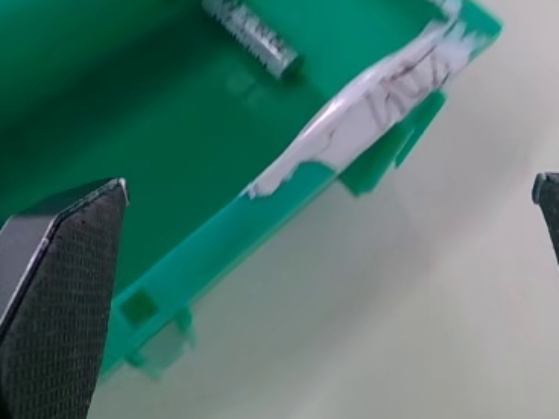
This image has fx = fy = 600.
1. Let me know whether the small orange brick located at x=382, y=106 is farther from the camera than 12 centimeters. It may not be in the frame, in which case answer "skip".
skip
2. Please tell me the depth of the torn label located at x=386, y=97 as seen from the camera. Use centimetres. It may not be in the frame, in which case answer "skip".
17.5 centimeters
